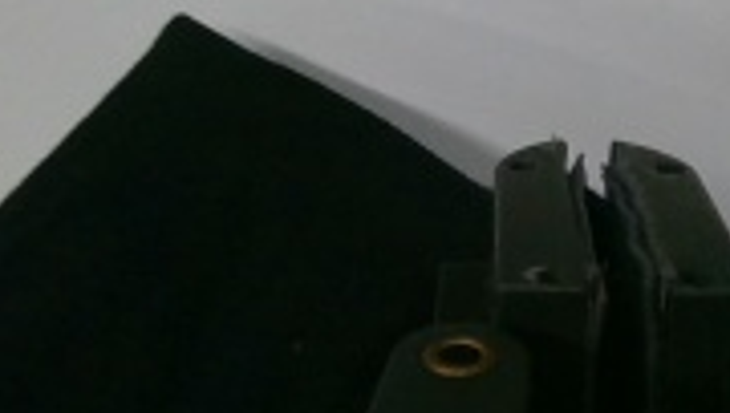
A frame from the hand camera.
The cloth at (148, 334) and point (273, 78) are 63 mm apart.
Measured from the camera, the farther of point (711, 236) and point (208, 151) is point (208, 151).
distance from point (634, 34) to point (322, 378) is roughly 98 mm
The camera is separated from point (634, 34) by 187 mm.
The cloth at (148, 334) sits 189 mm from the camera.
